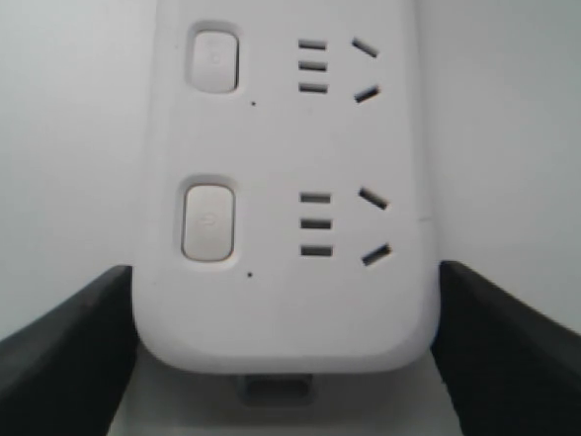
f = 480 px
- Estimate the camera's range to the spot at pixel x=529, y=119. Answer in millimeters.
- Roughly 163 millimeters.
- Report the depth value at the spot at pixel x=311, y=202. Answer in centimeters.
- Roughly 11.2 centimeters.
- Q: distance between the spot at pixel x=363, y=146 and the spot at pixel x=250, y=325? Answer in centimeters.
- Roughly 5.0 centimeters.
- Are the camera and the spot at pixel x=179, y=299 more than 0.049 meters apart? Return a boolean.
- True
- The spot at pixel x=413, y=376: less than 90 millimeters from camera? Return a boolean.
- False
